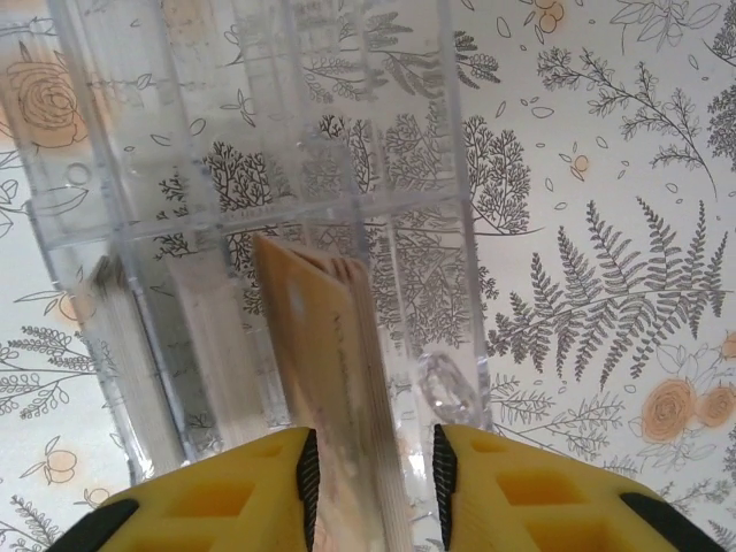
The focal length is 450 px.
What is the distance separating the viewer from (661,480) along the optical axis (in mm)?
272

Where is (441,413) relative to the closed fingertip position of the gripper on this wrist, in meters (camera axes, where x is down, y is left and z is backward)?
(0.030, -0.032, -0.119)

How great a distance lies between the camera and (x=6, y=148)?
142 millimetres

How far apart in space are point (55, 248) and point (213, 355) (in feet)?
0.215

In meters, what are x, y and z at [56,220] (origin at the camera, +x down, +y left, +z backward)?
(-0.019, 0.106, -0.150)

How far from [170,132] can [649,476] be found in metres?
0.313

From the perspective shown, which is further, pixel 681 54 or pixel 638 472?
pixel 638 472

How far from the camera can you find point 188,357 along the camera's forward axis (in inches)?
6.78

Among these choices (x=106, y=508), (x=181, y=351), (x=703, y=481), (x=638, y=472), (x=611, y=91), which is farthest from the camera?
(x=703, y=481)

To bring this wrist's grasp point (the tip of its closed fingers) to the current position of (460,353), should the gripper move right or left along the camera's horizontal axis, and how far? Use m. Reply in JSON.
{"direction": "right", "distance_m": 0.040}

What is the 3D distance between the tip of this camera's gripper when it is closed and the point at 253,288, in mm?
98

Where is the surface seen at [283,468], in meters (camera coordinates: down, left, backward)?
(0.031, 0.014, -0.072)

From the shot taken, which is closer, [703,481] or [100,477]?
[100,477]

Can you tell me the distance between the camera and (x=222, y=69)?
0.512 feet

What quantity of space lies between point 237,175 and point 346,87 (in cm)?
5.3

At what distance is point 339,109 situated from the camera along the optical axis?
0.171 metres

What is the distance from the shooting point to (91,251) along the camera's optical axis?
0.509ft

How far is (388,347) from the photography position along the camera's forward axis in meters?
0.198

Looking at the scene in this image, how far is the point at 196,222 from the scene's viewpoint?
0.163 m

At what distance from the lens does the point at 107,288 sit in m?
0.159

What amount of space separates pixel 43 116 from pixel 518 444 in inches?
6.60

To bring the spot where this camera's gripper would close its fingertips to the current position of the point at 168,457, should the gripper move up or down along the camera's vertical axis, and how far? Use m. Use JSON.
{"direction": "down", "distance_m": 0.037}

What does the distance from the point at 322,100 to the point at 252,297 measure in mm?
79

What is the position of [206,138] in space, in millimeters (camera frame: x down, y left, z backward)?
(-49, 59, -159)

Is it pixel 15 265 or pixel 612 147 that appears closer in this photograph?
pixel 15 265

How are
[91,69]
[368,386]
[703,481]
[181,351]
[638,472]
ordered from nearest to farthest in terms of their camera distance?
[368,386]
[91,69]
[181,351]
[638,472]
[703,481]

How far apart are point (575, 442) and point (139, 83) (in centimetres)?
26.3
